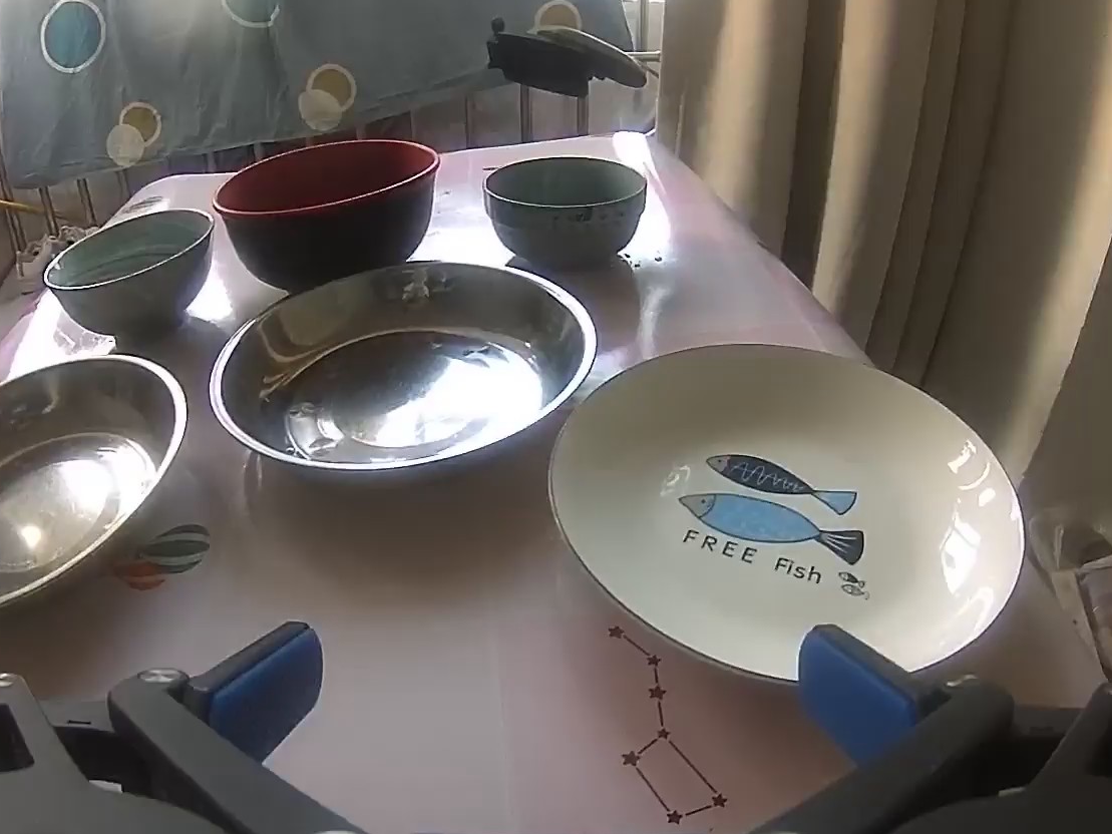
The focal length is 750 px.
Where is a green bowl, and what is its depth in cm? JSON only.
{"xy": [566, 213], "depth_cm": 46.0}
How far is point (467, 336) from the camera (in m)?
0.44
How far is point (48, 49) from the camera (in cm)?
150.9
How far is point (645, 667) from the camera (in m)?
0.26
